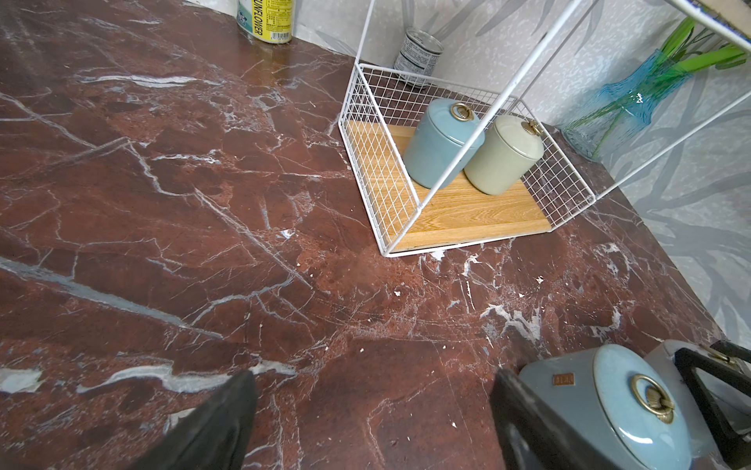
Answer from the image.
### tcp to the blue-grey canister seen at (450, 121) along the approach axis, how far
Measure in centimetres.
24.5

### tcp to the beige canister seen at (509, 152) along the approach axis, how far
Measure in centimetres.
27.1

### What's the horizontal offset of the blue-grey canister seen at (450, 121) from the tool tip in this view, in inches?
right: 3.3

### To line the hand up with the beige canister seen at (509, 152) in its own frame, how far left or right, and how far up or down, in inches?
right: 6.7; up: 1.0

